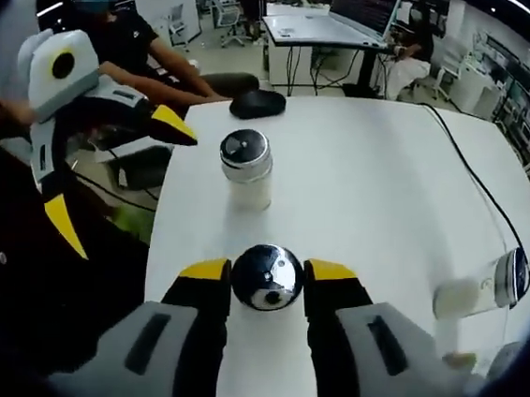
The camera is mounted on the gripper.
1. Suppose the image is rotated 180 degrees. Which of the small jar at (245, 154) or the laptop at (354, 18) would end up nearer the top edge?
the small jar
2. If you pan a magnifier downward starting at the photo's top edge, which of the small jar at (245, 154) or the laptop at (354, 18) does it pass over first?
the laptop
3. Which of the laptop at (354, 18) or the small jar at (245, 154) could a straight wire from the camera reach using the shorter length?
the small jar
4. Suppose the laptop at (354, 18) and the small jar at (245, 154) switched positions. On which side of the small jar at (245, 154) would the laptop at (354, 18) then be, right or left?
left
5. Does a tool sliding straight from the black mouse at (256, 103) to the laptop at (354, 18) move toward the image's left edge?
no
6. In a depth map where nearer surfaces are rendered brighter, which of the black mouse at (256, 103) or the small jar at (245, 154) would appear darker?
the black mouse
